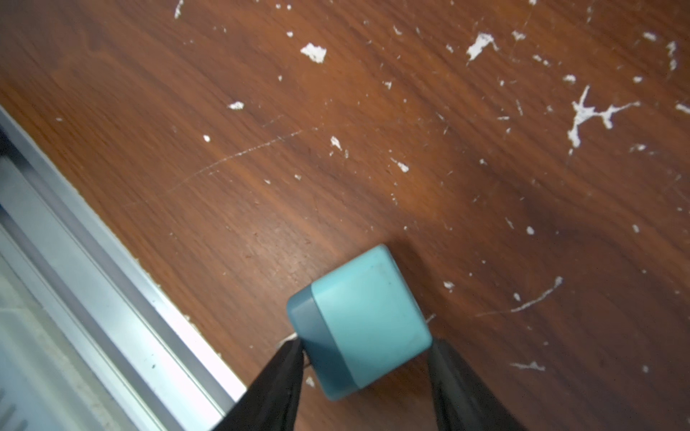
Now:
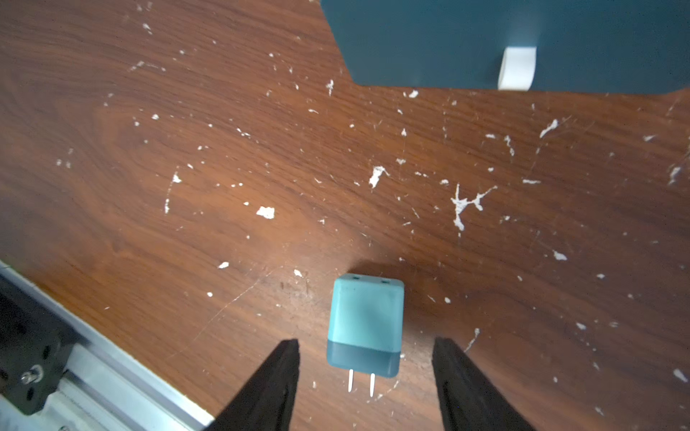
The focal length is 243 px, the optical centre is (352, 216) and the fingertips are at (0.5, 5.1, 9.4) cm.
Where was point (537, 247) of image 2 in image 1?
[670, 195]
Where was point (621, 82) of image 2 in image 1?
out of view
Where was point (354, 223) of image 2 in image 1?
[432, 99]
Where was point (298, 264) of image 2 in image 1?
[340, 132]
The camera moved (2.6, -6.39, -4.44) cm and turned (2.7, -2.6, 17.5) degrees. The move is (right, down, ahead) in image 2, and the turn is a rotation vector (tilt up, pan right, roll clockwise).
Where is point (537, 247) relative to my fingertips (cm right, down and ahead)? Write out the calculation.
Match in image 1: (670, 195)
Lens distortion: small
Corrected for the turn = (670, 195) rotated by (-2.7, 2.6, -17.5) degrees = (676, 105)
Disparity in y = 105 - 247 = -142 px
Pixels from centre = 105 - 216 = -111 px
Depth = (focal length × move down - pixels from centre × move ahead) / disparity = (243 × (-6.39) - (-111) × (-4.44)) / (-142) = (-1552.77 - 492.84) / (-142) = -2045.61 / (-142) = 14.4 cm
Right of the camera = (x - centre x) × depth / focal length = (537 - 352) × 14.4 / 243 = 11.0 cm
Down from the camera = (y - centre y) × depth / focal length = (247 - 216) × 14.4 / 243 = 1.8 cm
Offset = (right, down, depth) - fingertips = (11.0, 1.8, 14.4) - (0.5, 5.1, 9.4) = (10.5, -3.3, 5.0) cm
Between the fingers? no
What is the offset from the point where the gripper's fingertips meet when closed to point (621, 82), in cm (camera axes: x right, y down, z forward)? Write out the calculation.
Match in image 1: out of view, so can't triangulate
Depth ≈ 13.3 cm
Right of the camera ≈ 14.9 cm
Down from the camera ≈ -6.9 cm
Offset = (right, down, depth) - fingertips = (14.9, -6.9, 13.3) - (0.5, 5.1, 9.4) = (14.4, -12.0, 3.9) cm
Between the fingers? no
